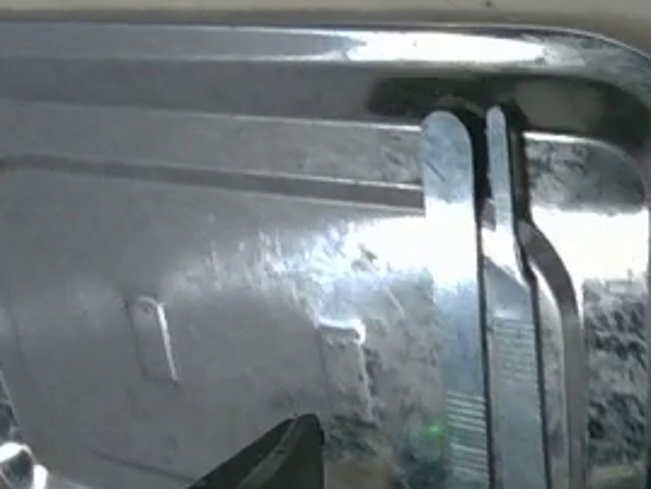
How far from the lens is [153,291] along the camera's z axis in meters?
0.241

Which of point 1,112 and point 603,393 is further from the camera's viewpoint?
point 1,112

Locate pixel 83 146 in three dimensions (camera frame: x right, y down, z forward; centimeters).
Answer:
(-5.4, -2.2, 23.4)

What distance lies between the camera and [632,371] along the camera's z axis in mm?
173

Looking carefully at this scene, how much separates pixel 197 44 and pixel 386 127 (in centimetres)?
4.4

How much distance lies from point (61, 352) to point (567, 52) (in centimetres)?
17.1

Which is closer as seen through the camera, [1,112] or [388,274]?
[388,274]

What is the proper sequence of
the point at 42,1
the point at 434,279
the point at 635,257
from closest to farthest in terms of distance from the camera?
the point at 635,257 → the point at 434,279 → the point at 42,1

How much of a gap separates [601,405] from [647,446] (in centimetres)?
1.2

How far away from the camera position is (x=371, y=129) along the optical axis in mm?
186

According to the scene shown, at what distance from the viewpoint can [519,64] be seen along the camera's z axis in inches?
6.41

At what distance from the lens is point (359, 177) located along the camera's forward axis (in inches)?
7.58

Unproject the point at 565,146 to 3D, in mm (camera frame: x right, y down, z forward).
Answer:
(42, -17, 164)

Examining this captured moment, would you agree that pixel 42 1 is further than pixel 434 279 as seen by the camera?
Yes

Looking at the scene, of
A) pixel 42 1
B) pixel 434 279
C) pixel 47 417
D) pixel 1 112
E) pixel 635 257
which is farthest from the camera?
pixel 47 417

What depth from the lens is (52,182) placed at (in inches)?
9.65

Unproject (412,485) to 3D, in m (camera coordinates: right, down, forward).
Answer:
(0.020, 0.056, 0.218)

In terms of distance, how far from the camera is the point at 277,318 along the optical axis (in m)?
0.221

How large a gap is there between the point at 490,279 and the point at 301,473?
0.066m

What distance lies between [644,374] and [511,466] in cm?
4.0

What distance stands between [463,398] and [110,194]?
9.7cm

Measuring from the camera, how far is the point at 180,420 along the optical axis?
0.840 feet

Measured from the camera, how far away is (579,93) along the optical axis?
6.25 inches
